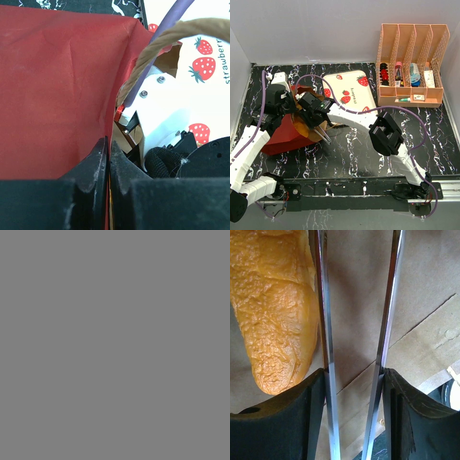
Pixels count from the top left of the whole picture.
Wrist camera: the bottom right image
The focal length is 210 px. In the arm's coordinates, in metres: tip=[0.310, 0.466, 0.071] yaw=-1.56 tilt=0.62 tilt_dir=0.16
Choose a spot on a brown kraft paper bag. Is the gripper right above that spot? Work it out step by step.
Brown kraft paper bag: pixel (450, 269)
Spot straight below the gripper: (360, 352)
Gap right in the image ≈ 0.073 m
Gap up in the image ≈ 0.073 m
Image right, in the arm's axes = (cos(yaw), sin(yaw)) = (cos(-1.56), sin(-1.56)) = (0.011, -1.000)
Image up, in the arm's axes = (-sin(yaw), cos(yaw)) = (1.000, 0.011)
Move = gap right * image right + gap up * image up = 0.073 * (0.011, -1.000) + 0.073 * (1.000, 0.011) = (0.074, -0.072) m
Goal = tip + move = (0.310, 0.466) + (0.074, -0.072) = (0.384, 0.394) m
Distance to move = sqrt(0.074^2 + (-0.072)^2) = 0.103 m
Lined up (within 0.02 m)? 0.103 >= 0.02, so no
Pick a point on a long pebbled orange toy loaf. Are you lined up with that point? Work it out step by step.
Long pebbled orange toy loaf: pixel (270, 307)
Spot straight below the gripper: (360, 352)
Gap right in the image ≈ -0.059 m
Gap up in the image ≈ 0.045 m
Image right, in the arm's axes = (cos(yaw), sin(yaw)) = (cos(-1.56), sin(-1.56)) = (0.011, -1.000)
Image up, in the arm's axes = (-sin(yaw), cos(yaw)) = (1.000, 0.011)
Move = gap right * image right + gap up * image up = -0.059 * (0.011, -1.000) + 0.045 * (1.000, 0.011) = (0.044, 0.059) m
Goal = tip + move = (0.310, 0.466) + (0.044, 0.059) = (0.354, 0.525) m
Distance to move = sqrt(0.044^2 + 0.059^2) = 0.074 m
Lined up (within 0.02 m)? 0.074 >= 0.02, so no
